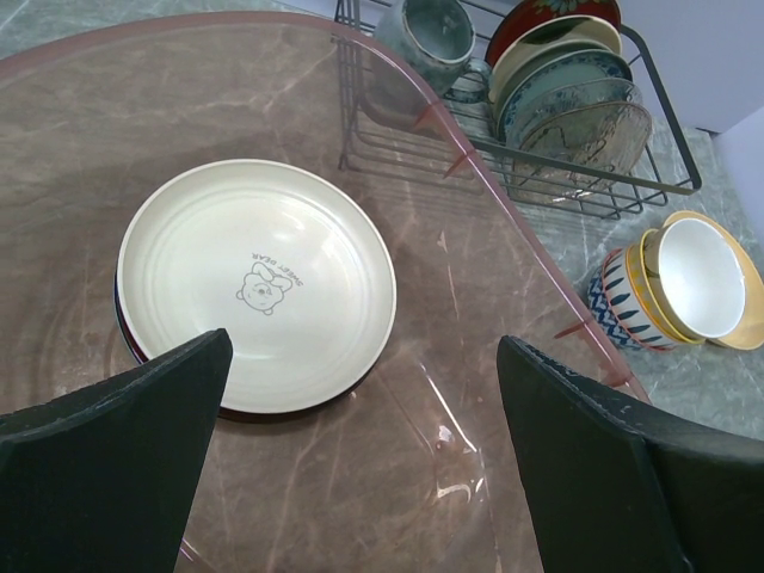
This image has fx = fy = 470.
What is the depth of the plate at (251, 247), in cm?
32.9
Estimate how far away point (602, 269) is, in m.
0.485
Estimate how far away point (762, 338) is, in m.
0.602
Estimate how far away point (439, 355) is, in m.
0.430
